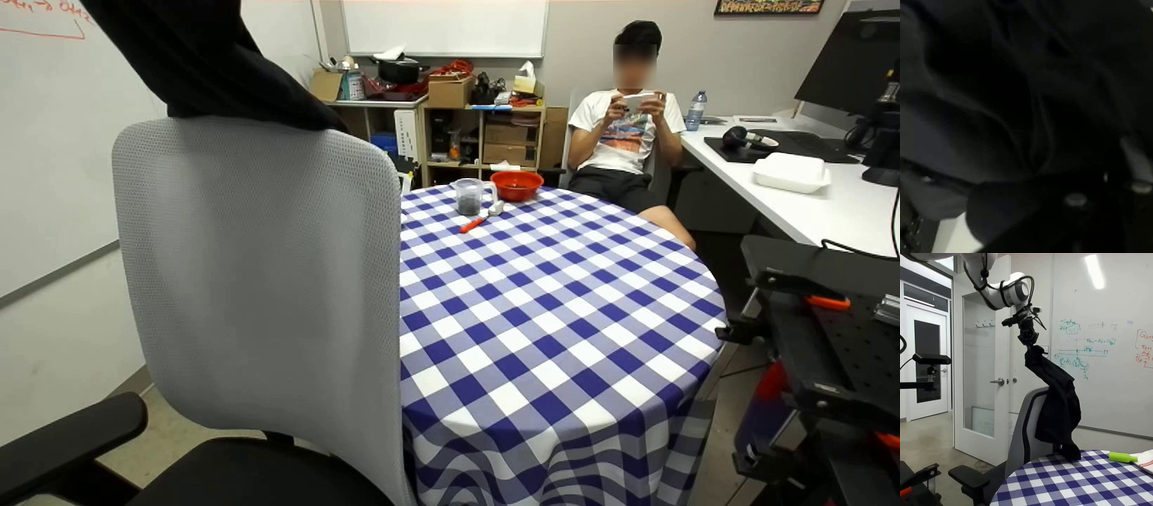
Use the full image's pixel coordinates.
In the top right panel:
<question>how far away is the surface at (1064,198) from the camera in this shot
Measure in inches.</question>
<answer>Around 4.7in</answer>
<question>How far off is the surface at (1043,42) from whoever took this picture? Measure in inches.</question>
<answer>Around 5.9in</answer>
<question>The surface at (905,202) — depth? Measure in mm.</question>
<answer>Around 1398mm</answer>
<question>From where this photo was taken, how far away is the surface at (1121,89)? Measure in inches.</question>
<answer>Around 5.8in</answer>
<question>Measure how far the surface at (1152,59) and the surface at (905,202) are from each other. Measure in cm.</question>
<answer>Around 133.4cm</answer>
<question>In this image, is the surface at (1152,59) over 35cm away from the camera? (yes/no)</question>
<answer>No</answer>
